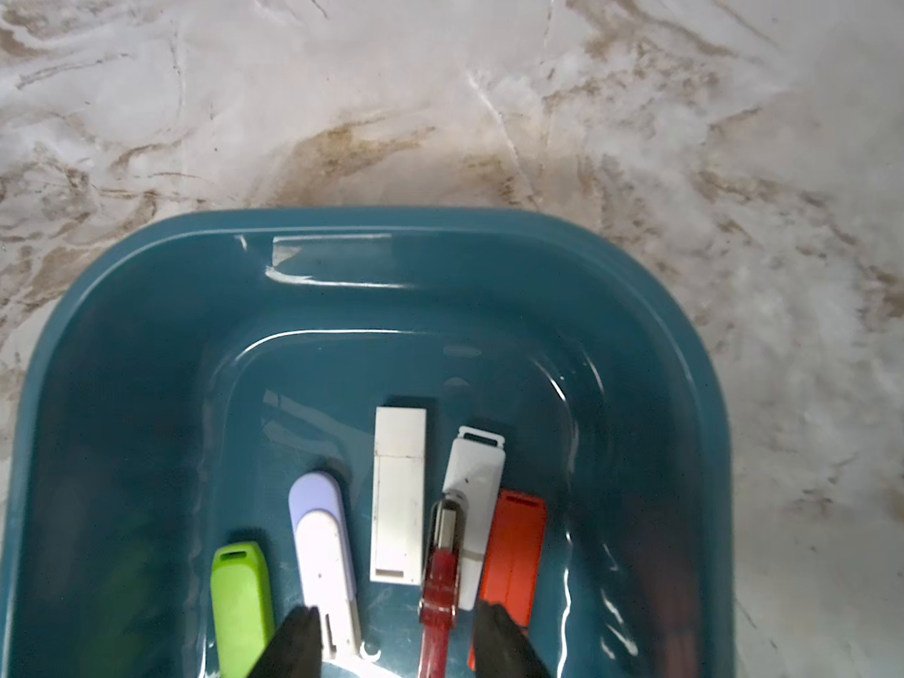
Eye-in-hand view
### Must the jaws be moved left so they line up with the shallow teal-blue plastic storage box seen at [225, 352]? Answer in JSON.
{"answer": true}

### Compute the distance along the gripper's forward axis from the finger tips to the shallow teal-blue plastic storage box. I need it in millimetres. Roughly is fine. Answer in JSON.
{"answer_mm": 90}

